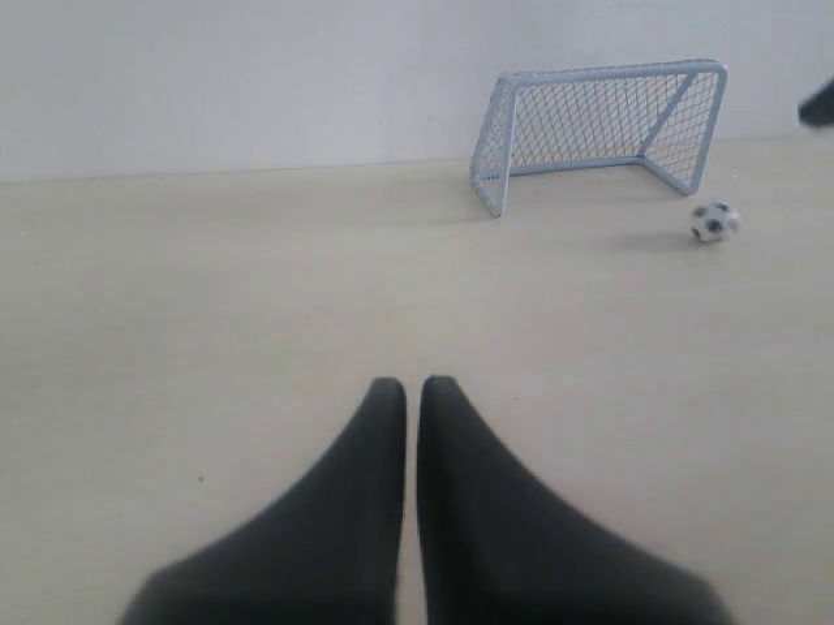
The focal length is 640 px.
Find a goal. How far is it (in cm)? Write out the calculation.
Pixel: (606, 73)
Edge pixels: (475, 146), (714, 130)
Size in the image = sqrt((714 - 475)^2 + (146 - 130)^2) = 240 px
Actual size ≈ 22.9 cm
Depth = focal length * actual size / size in the image = 640 * 22.9 / 240 = 61.1 cm
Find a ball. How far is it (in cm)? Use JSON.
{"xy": [713, 222], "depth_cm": 52.4}
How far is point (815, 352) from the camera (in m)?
0.42
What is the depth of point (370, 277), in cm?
51.0
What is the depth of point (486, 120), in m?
0.63
